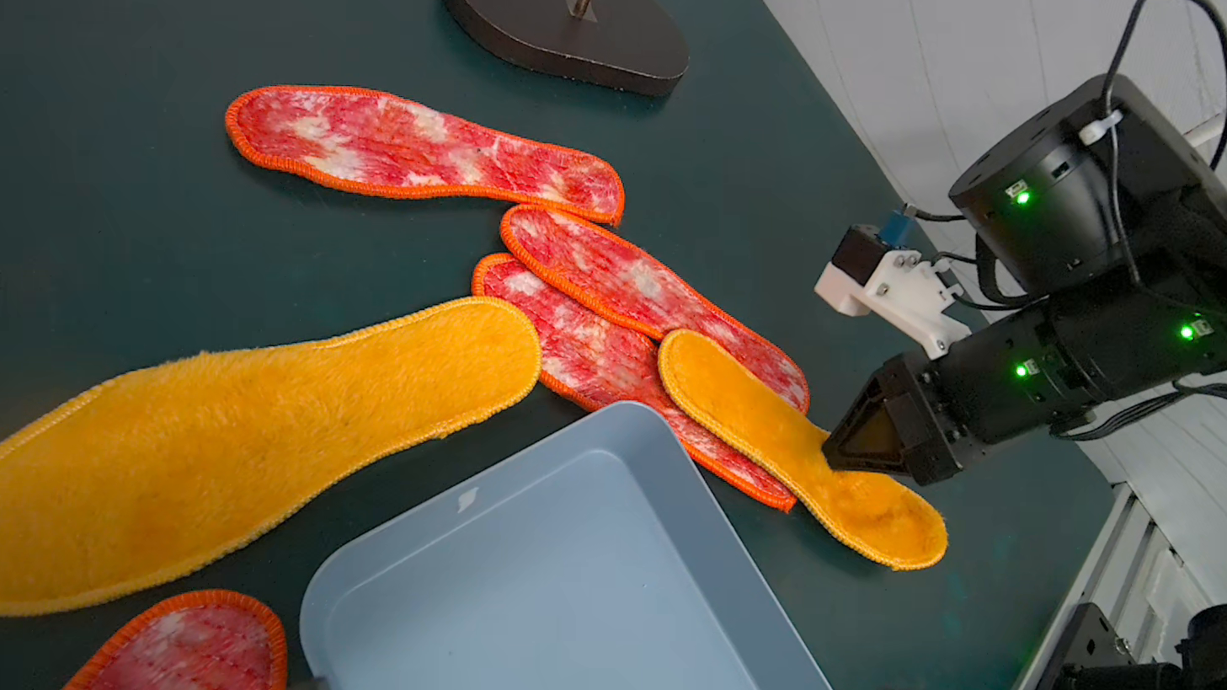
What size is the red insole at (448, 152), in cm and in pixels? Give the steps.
Real span ≈ 23.7 cm
Edge pixels: (225, 122), (618, 176)
Span in pixels = sqrt((618 - 225)^2 + (176 - 122)^2) = 397 px
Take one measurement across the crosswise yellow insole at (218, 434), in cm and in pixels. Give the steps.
Real span ≈ 7.6 cm
Edge pixels: (181, 359), (266, 529)
Span in pixels = sqrt((266 - 181)^2 + (529 - 359)^2) = 190 px
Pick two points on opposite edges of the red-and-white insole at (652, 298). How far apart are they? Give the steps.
Real span ≈ 23.2 cm
Edge pixels: (503, 219), (804, 379)
Span in pixels = sqrt((804 - 503)^2 + (379 - 219)^2) = 341 px
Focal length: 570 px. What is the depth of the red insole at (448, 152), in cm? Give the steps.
Depth = focal length * real span / span in pixels = 570 * 23.7 / 397 = 34.0 cm
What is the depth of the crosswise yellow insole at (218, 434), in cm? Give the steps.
Depth = focal length * real span / span in pixels = 570 * 7.6 / 190 = 22.8 cm
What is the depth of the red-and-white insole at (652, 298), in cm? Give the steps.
Depth = focal length * real span / span in pixels = 570 * 23.2 / 341 = 38.8 cm
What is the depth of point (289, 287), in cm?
27.7
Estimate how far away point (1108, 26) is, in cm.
50.4
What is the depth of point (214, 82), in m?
0.304
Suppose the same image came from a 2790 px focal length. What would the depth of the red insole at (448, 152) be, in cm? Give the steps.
Depth = focal length * real span / span in pixels = 2790 * 23.7 / 397 = 166.6 cm
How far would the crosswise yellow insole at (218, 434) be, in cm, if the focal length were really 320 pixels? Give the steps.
Depth = focal length * real span / span in pixels = 320 * 7.6 / 190 = 12.8 cm
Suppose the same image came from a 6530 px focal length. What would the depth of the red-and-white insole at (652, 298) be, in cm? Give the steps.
Depth = focal length * real span / span in pixels = 6530 * 23.2 / 341 = 444.3 cm
